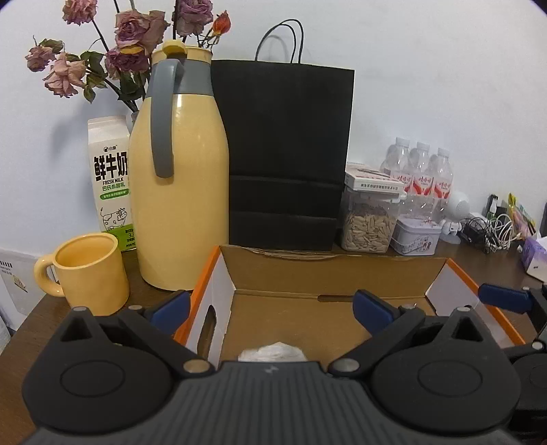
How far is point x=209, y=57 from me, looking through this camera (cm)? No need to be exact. Roughly 26 cm
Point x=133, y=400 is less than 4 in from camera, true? Yes
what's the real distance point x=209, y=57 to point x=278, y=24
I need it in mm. Roughly 244 mm
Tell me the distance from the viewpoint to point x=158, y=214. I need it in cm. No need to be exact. Roughly 28 cm
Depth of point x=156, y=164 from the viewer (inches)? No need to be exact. Roughly 9 in
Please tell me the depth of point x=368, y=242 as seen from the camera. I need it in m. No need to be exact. Roughly 0.46 m
